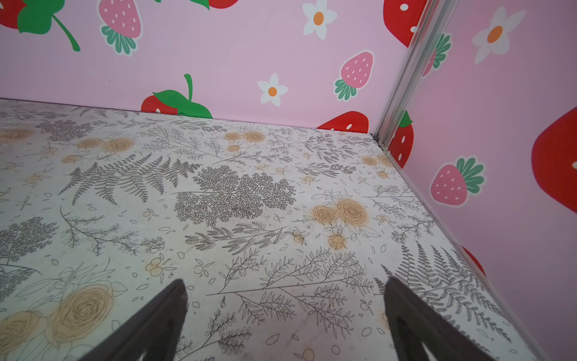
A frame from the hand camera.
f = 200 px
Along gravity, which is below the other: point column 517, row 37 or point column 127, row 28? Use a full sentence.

Of point column 517, row 37 and point column 127, row 28, point column 127, row 28 is lower.

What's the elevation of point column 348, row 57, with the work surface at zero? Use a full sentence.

Point column 348, row 57 is 13.0cm above the work surface.

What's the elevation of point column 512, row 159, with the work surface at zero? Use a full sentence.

Relative to the work surface, the height of point column 512, row 159 is 9.1cm.

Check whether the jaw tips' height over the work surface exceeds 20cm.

no

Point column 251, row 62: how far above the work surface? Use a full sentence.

Point column 251, row 62 is 10.1cm above the work surface.

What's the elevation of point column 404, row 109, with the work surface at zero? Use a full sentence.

Point column 404, row 109 is 5.8cm above the work surface.

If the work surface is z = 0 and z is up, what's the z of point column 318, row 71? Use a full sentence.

Measured up from the work surface, point column 318, row 71 is at 10.1cm.

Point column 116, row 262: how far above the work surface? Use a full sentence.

Point column 116, row 262 is 0.0cm above the work surface.

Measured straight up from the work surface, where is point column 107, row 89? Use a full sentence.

Point column 107, row 89 is 2.2cm above the work surface.

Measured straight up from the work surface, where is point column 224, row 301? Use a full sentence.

Measured up from the work surface, point column 224, row 301 is at 0.0cm.

